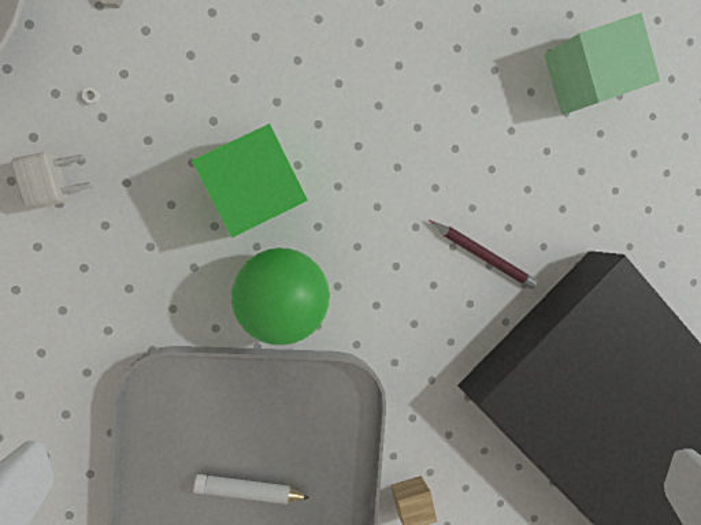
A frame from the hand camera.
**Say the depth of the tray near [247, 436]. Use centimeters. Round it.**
42 cm

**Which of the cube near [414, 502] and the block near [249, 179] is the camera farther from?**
the cube

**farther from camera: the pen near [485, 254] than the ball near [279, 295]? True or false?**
true

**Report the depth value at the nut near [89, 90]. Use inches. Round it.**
15 in

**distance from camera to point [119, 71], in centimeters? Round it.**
39 cm

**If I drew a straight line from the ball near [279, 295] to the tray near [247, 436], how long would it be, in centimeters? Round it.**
13 cm

